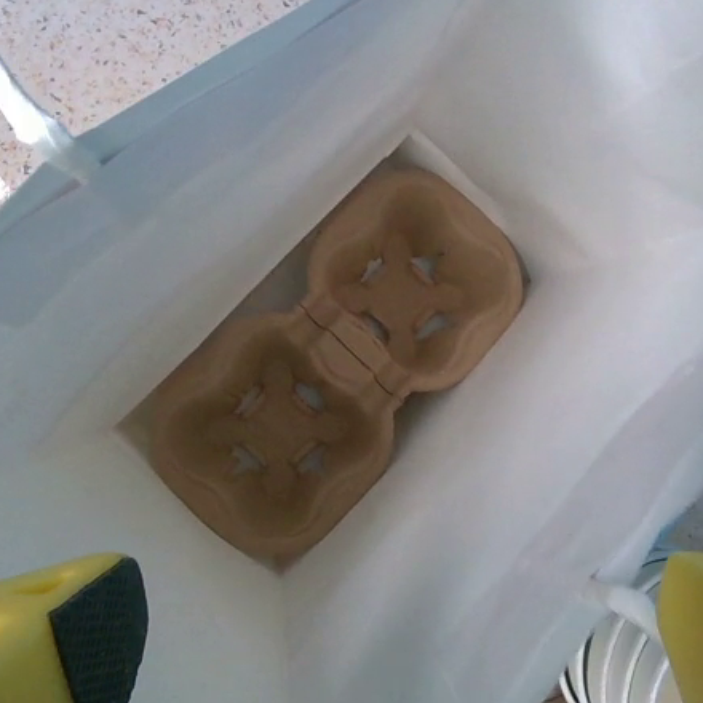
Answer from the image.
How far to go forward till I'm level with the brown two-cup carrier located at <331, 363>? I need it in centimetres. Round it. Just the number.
23
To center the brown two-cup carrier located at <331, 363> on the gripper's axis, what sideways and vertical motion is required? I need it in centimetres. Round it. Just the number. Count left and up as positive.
(+3, -8)
